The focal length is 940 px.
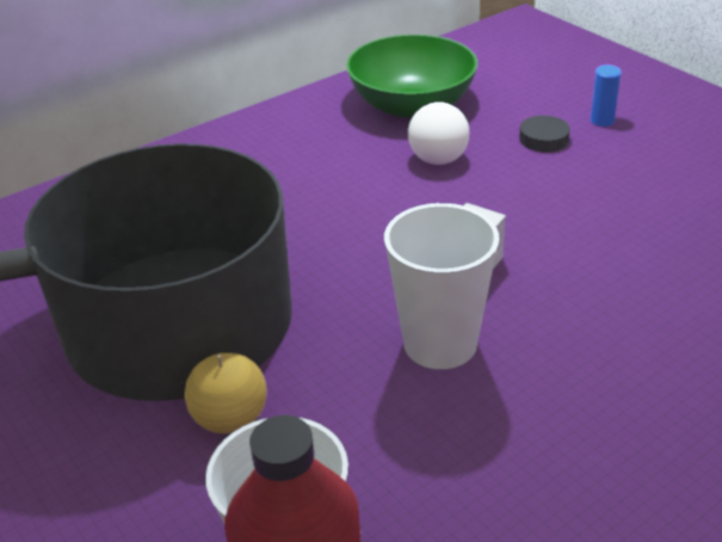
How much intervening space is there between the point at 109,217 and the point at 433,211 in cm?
29.6

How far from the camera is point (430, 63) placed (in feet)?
3.702

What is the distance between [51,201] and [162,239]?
0.409 feet

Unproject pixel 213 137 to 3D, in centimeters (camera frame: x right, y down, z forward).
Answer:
(-16.5, -14.9, 105.8)

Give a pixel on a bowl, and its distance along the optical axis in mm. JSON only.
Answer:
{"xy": [411, 72], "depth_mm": 1132}

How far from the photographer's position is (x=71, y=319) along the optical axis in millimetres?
713

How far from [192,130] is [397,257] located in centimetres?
46.1

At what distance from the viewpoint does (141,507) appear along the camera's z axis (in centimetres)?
66.5

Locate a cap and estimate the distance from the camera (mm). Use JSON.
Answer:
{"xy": [544, 134], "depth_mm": 1005}

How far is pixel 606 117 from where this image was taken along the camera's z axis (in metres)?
1.033

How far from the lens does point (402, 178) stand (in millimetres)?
977

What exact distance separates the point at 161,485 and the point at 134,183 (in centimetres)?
28.4

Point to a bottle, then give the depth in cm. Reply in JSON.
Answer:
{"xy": [294, 527], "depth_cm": 45.8}

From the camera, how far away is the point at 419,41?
1.126 m

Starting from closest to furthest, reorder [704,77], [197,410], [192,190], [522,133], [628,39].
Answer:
[197,410], [192,190], [522,133], [704,77], [628,39]

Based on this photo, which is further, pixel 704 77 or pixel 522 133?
pixel 704 77

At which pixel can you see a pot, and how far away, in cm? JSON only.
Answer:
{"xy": [150, 244], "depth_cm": 87.8}

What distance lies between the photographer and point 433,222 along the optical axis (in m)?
0.750

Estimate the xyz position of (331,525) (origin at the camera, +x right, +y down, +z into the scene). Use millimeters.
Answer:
(-15, 125, 466)

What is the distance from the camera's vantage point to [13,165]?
108.6 centimetres

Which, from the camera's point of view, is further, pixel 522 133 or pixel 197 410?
pixel 522 133
